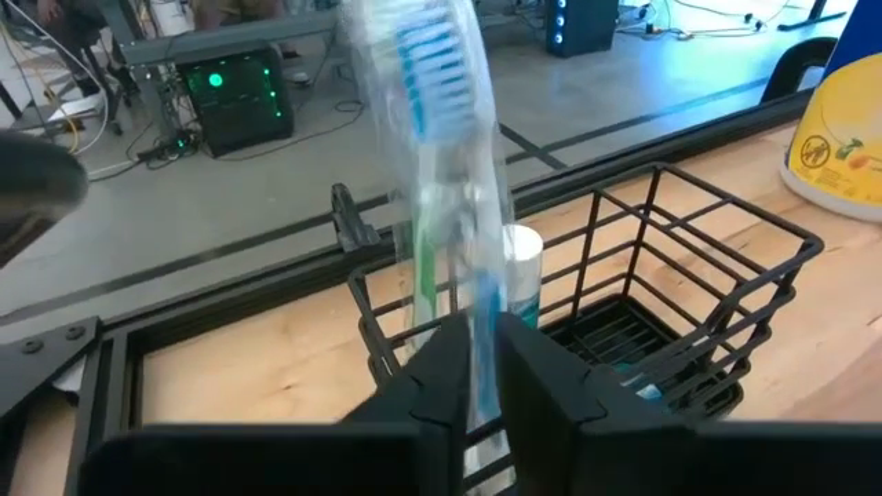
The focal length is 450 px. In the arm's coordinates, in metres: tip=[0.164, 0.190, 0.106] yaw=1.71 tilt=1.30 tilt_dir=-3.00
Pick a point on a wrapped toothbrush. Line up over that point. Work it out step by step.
Wrapped toothbrush: at (438, 126)
Going straight down, the gripper lands at: (485, 329)
Gap right in the picture ≈ -0.010 m
Gap up in the picture ≈ 0.018 m
Picture right, in the arm's axes = (cos(yaw), sin(yaw)) = (cos(1.71), sin(1.71)) = (-0.139, 0.990)
Picture up, in the arm's axes = (-sin(yaw), cos(yaw)) = (-0.990, -0.139)
Move = gap right × picture right + gap up × picture up = -0.010 × (-0.139, 0.990) + 0.018 × (-0.990, -0.139) = (-0.016, -0.012) m
Target = tip + move = (0.164, 0.190) + (-0.016, -0.012) = (0.148, 0.178) m
Length of the move = √((-0.016)² + (-0.012)²) = 0.02000 m
Lined up before the move (within 0.02 m)? 0.02000 ≥ 0.02, so no
